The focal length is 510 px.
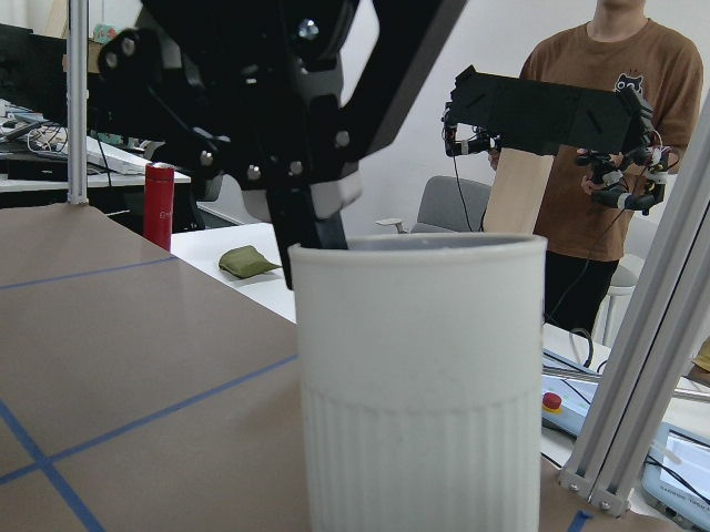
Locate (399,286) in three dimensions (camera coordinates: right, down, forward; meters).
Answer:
(0.012, 0.006, 0.143)

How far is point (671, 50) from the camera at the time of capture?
4.630 ft

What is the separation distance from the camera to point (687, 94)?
4.680ft

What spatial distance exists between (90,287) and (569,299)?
52.96 inches

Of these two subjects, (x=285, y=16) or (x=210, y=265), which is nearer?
(x=285, y=16)

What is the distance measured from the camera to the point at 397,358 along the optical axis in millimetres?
146

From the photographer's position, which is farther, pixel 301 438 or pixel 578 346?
pixel 578 346

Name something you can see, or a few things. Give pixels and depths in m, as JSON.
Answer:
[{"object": "red can", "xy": [159, 204], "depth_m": 1.210}, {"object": "person", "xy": [582, 211], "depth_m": 1.497}]

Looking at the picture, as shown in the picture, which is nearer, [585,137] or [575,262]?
[585,137]

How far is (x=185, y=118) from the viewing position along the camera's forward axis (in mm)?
182

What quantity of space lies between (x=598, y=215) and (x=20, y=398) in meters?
1.45

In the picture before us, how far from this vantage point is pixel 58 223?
1081mm

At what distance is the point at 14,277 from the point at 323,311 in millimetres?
853

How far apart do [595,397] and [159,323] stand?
586 millimetres

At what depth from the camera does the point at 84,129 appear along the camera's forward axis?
1.15 meters

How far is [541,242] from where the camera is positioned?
0.516 feet

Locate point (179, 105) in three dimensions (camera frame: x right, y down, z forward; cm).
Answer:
(-6.3, -5.6, 18.1)

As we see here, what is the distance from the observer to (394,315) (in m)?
0.14
